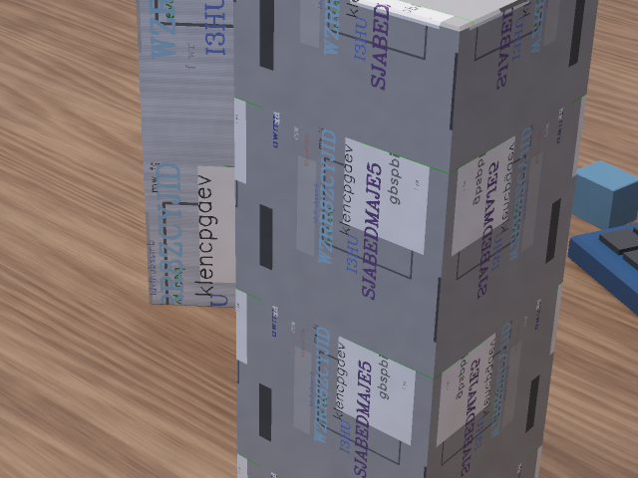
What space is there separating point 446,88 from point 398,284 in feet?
0.206

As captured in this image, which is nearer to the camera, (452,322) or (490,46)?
(490,46)

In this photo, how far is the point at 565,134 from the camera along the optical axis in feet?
1.308

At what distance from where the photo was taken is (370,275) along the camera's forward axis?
384 mm

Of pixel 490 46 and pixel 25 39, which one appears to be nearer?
pixel 490 46

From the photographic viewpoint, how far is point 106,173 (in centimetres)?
71.6

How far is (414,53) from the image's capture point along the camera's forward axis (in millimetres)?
345

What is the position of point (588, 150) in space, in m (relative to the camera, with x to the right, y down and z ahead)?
(0.149, -0.049, 0.754)

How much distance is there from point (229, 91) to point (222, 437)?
0.139 m

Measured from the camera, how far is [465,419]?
408 millimetres

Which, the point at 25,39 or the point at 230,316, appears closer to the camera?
the point at 230,316

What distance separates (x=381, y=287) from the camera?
383 millimetres

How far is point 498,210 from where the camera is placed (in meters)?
0.381

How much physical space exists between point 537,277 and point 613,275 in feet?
0.679

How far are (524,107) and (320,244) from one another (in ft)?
0.230

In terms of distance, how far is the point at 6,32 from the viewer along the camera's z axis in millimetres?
896

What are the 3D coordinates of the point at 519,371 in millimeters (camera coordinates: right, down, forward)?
(63, 42, 428)

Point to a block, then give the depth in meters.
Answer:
[605,195], 0.665 meters
